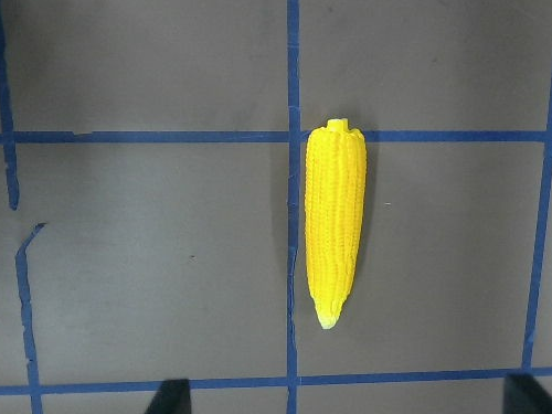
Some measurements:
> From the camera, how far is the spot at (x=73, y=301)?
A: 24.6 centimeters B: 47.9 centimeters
B: 47.9 centimeters
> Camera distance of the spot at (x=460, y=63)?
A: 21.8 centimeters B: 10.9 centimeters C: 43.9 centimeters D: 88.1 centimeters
C: 43.9 centimeters
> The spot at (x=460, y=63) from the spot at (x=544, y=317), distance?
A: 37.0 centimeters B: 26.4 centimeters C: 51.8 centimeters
B: 26.4 centimeters
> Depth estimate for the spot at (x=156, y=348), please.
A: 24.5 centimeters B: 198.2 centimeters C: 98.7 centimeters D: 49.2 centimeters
D: 49.2 centimeters
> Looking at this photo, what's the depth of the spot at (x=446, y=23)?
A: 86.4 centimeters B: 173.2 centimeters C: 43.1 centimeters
C: 43.1 centimeters
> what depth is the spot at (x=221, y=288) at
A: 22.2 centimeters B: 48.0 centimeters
B: 48.0 centimeters
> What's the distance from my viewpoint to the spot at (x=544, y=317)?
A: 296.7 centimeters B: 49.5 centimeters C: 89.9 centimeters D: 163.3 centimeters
B: 49.5 centimeters
